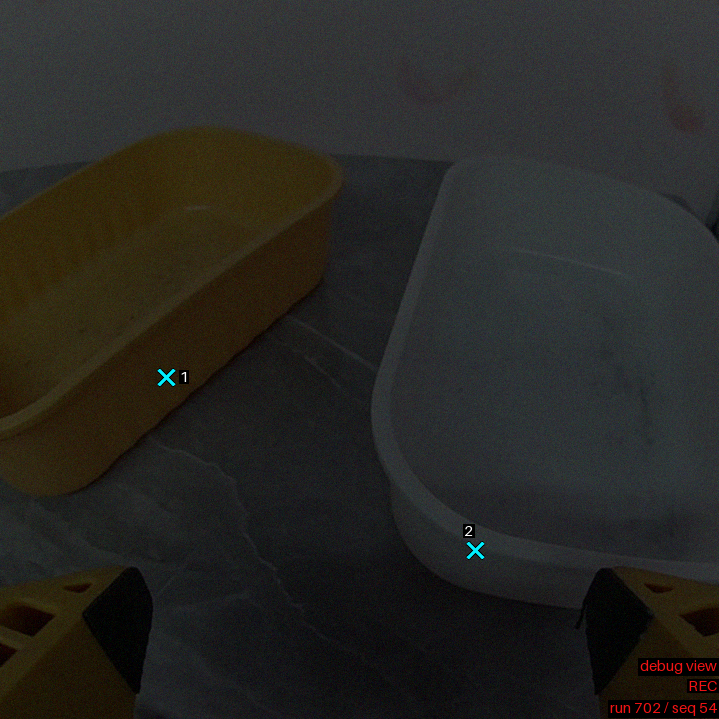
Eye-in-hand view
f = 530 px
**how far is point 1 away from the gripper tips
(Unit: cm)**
Roughly 14.7 cm.

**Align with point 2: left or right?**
Right.

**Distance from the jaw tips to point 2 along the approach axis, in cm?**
Roughly 3.1 cm.

